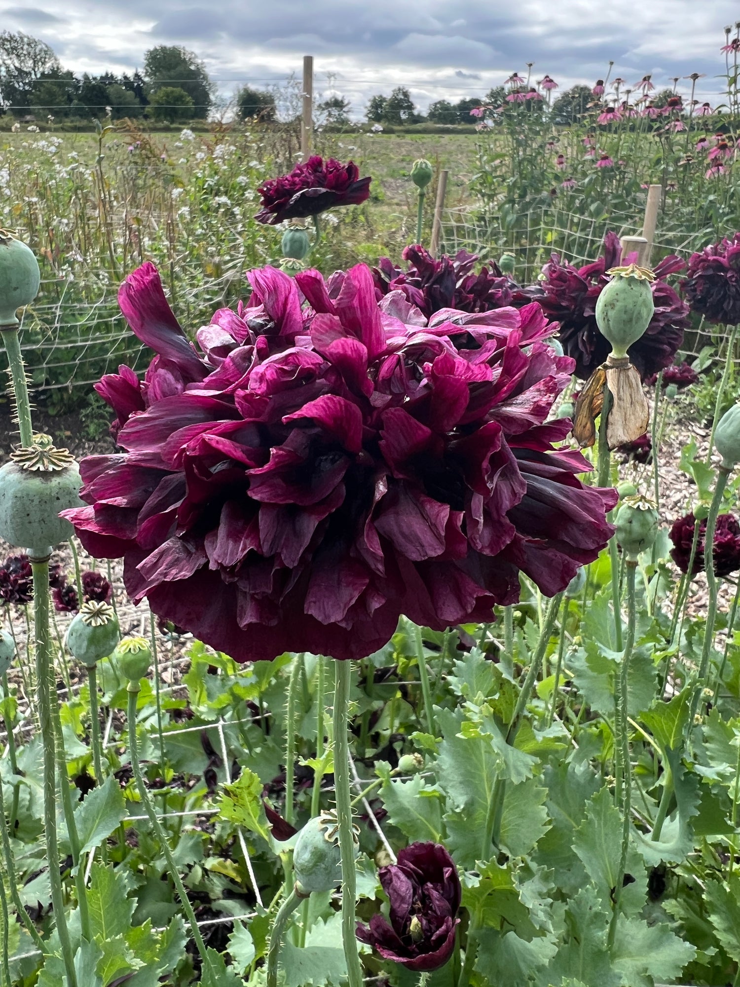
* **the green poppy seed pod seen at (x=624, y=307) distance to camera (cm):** 57.3
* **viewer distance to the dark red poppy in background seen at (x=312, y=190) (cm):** 104.9
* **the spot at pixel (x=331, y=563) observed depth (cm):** 41.2
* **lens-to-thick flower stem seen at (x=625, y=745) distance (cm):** 59.9
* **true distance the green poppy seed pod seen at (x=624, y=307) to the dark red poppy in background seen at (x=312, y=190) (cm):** 53.8
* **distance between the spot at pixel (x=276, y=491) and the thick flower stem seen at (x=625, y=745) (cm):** 28.5
